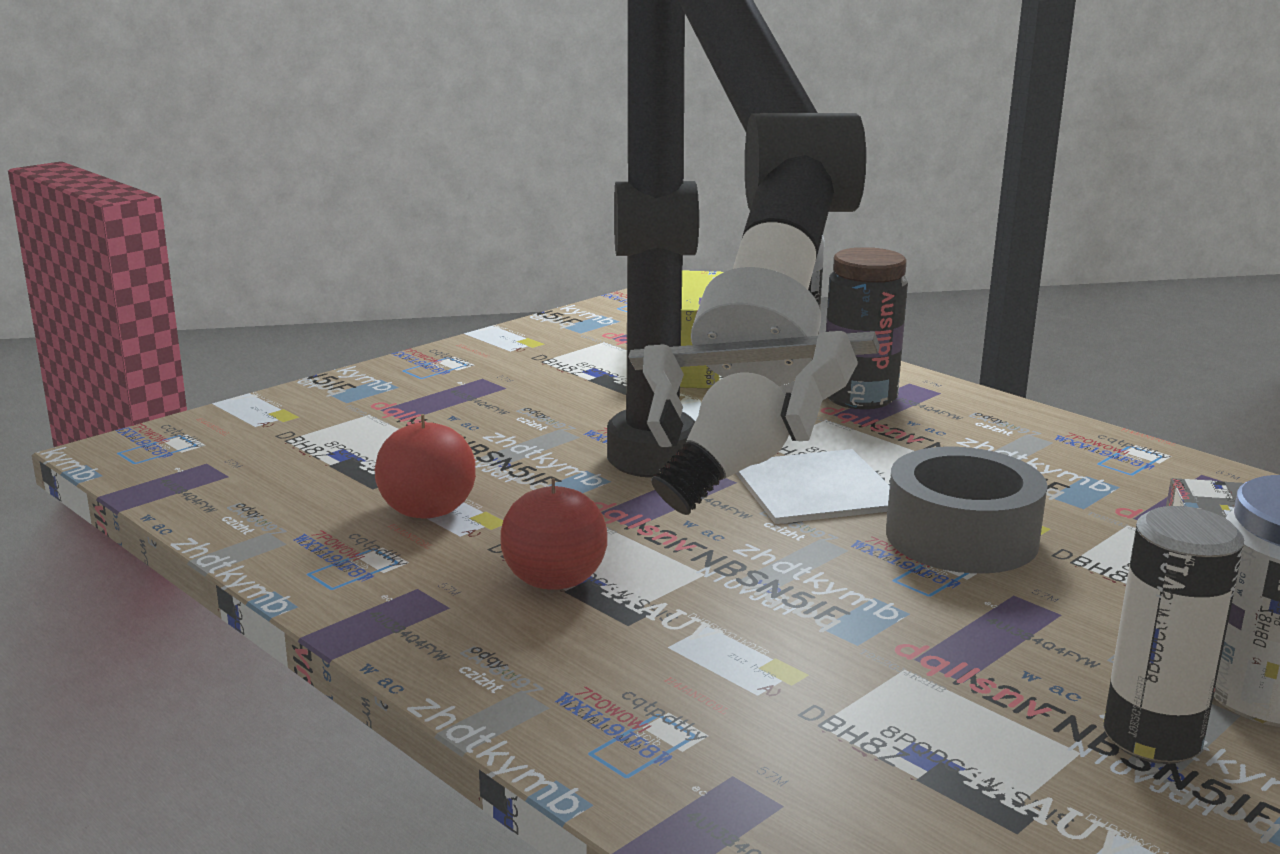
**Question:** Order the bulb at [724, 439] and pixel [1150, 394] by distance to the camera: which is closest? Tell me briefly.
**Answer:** The closer one is the bulb at [724, 439].

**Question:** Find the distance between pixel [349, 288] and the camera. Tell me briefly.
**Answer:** Roughly 3.56 meters from the viewpoint.

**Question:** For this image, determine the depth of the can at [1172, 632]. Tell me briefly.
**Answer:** Its depth is about 0.72 meters.

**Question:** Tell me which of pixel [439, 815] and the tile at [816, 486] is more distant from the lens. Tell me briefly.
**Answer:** The farther one is pixel [439, 815].

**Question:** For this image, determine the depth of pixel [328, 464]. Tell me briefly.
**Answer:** Estimated at 1.11 meters.

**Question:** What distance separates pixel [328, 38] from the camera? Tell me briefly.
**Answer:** It's 3.32 meters away.

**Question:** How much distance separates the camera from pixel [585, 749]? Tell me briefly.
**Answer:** Depth: 0.76 meters.

